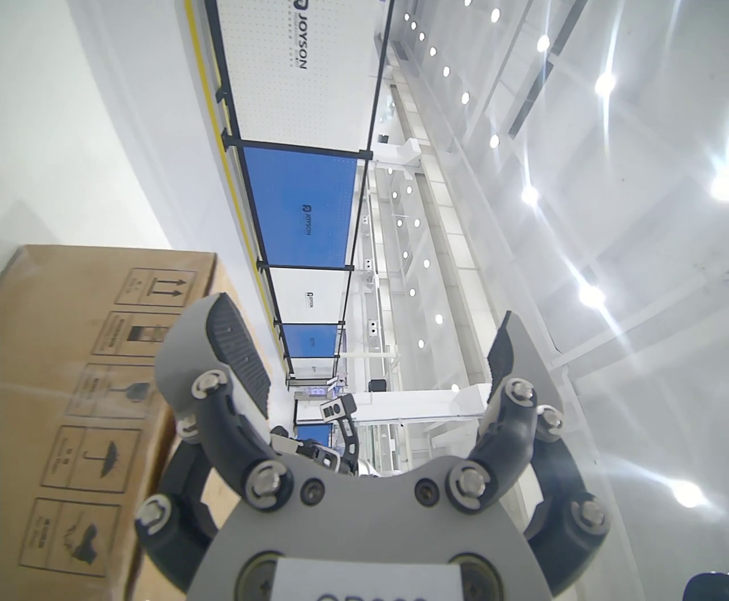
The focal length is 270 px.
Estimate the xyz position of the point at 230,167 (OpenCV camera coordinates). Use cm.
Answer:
(-116.1, -108.5, 215.7)

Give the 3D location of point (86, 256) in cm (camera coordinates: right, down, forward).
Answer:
(-22.5, -3.4, 20.0)

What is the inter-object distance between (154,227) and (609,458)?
5.805 m

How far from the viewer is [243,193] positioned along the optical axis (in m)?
2.447

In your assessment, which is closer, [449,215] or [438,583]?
[438,583]

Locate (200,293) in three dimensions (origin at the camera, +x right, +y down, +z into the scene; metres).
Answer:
(-0.130, -0.005, 0.201)

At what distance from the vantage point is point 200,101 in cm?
160.9

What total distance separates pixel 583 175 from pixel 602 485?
5.037 meters

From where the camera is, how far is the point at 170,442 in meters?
0.158

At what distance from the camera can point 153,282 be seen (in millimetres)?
198

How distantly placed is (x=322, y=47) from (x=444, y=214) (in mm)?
6142

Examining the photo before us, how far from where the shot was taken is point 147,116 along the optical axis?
3.819 ft

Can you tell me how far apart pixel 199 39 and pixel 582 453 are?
6.610m

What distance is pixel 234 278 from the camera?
241.5 cm

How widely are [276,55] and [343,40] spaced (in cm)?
43.6

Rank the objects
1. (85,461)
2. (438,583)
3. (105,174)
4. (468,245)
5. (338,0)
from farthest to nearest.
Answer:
(468,245) → (338,0) → (105,174) → (85,461) → (438,583)

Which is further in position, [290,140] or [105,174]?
[290,140]

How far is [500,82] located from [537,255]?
13.545ft

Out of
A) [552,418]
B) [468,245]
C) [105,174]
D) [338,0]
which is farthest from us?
[468,245]

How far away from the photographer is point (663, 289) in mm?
3405

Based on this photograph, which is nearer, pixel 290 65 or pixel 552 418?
pixel 552 418

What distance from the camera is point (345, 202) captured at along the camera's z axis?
2.545 meters

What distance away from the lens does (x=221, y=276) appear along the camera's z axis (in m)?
0.228
